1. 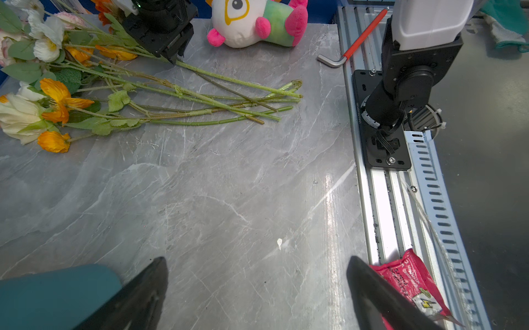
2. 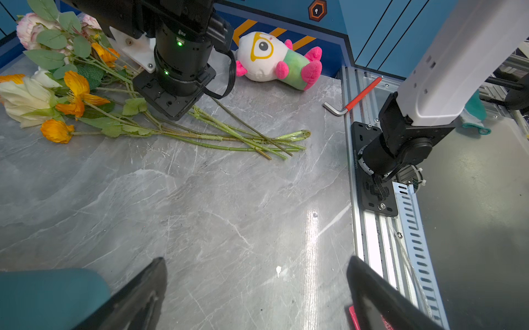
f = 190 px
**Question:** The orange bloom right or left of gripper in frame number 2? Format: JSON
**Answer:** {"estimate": "left"}

